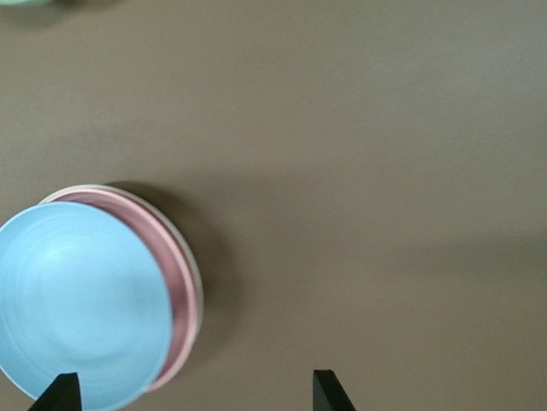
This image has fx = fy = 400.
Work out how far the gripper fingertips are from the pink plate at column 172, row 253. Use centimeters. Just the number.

15

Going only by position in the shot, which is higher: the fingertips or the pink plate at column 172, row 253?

the pink plate at column 172, row 253

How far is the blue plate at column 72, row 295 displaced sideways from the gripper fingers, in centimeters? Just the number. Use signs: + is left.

12

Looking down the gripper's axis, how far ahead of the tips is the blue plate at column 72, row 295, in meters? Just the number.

0.17

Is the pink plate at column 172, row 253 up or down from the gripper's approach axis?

up

